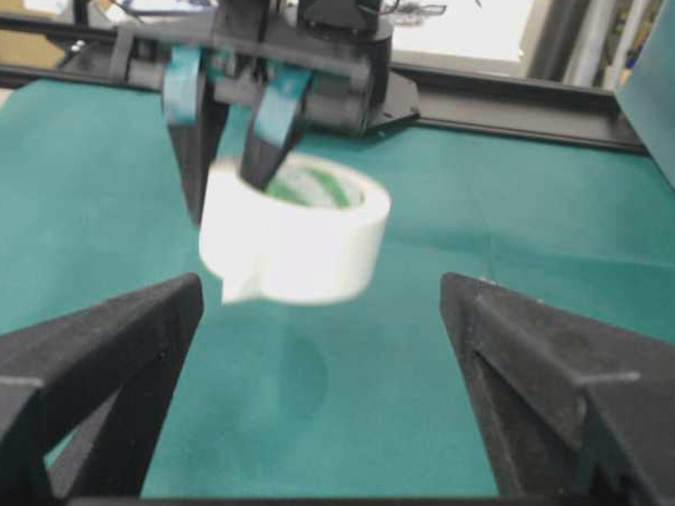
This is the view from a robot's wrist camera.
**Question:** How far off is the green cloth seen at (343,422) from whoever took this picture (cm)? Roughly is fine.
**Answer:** roughly 42 centimeters

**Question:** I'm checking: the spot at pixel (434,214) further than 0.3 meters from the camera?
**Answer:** yes

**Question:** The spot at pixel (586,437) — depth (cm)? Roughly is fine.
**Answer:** roughly 9 centimeters

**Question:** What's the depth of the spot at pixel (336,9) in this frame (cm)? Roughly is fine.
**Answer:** roughly 74 centimeters

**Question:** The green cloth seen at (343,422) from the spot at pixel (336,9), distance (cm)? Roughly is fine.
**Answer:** roughly 47 centimeters

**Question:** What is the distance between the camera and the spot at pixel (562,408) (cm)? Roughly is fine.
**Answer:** roughly 10 centimeters

